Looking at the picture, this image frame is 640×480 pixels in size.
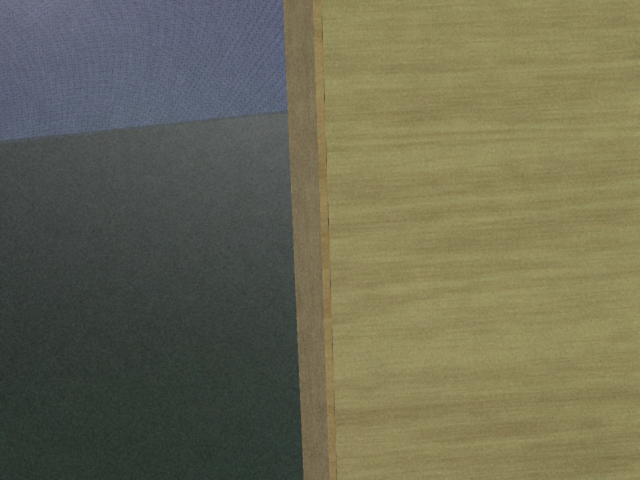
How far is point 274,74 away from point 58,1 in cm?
94.0

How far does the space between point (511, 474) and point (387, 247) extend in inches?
6.01

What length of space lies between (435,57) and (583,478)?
0.828 ft

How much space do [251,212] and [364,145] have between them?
0.711m

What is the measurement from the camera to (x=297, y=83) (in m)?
0.577

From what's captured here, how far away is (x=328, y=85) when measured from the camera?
46.1 centimetres

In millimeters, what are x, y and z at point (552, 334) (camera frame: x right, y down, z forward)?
(124, 50, 511)

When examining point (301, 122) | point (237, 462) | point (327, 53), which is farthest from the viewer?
point (237, 462)

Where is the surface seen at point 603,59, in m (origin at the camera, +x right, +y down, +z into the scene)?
(0.139, -0.089, 0.471)

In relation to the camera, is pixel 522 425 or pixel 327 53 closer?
pixel 327 53

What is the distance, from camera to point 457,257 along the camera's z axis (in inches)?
19.41

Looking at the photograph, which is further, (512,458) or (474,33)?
(512,458)

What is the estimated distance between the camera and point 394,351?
505 mm

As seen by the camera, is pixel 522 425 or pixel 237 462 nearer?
pixel 522 425

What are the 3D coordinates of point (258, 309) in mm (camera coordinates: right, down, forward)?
(-78, 88, 1212)

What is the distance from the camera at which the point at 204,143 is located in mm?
1126

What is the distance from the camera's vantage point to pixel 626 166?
0.488 m

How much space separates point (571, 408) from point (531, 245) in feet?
0.323

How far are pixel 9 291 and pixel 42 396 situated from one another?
136mm

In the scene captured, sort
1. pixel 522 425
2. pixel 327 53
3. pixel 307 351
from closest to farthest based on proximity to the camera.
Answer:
pixel 327 53
pixel 522 425
pixel 307 351

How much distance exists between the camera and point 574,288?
19.88 inches

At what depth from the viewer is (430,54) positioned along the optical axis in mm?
462

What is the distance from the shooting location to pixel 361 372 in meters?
0.506
